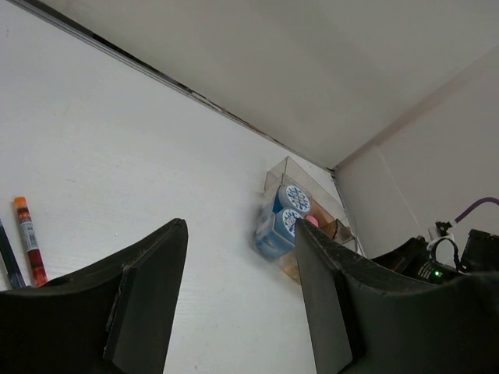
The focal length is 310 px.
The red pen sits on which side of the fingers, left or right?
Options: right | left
left
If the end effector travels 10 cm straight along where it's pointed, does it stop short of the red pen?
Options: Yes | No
No
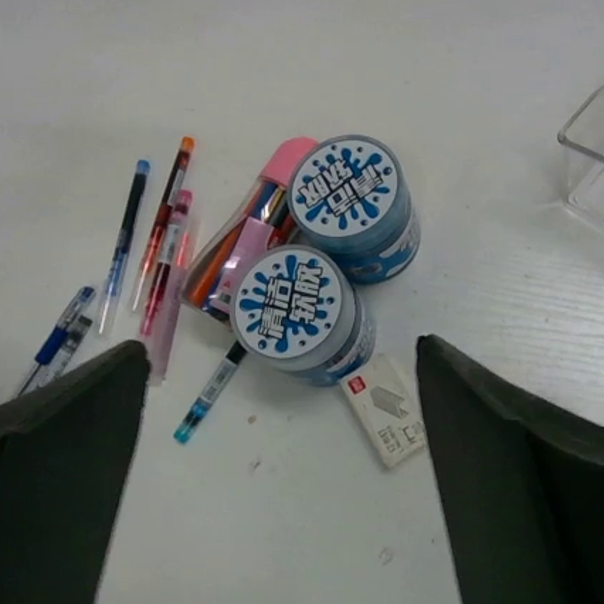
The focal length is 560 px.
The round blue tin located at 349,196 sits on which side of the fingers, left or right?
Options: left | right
right
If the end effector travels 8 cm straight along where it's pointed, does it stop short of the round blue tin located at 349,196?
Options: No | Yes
Yes
